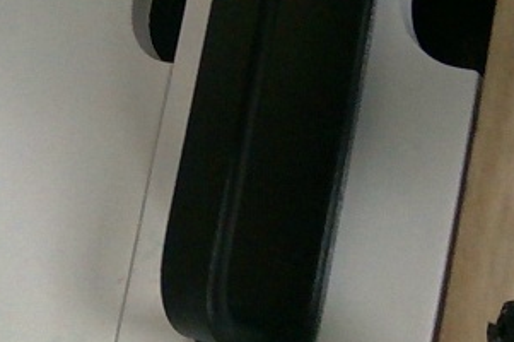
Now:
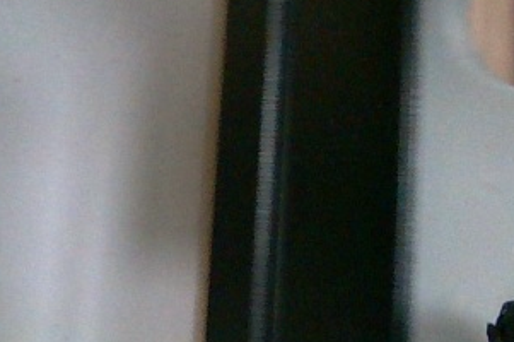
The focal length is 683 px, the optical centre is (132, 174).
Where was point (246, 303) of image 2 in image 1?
moved
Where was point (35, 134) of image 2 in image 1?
out of view
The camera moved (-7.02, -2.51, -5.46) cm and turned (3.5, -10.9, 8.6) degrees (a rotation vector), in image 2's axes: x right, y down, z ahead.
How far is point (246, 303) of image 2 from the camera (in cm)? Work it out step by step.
Match in image 1: it moved, so can't triangulate
Depth ~ 11.0 cm
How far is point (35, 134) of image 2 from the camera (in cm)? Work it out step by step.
Match in image 1: out of view, so can't triangulate
Depth ~ 28.0 cm
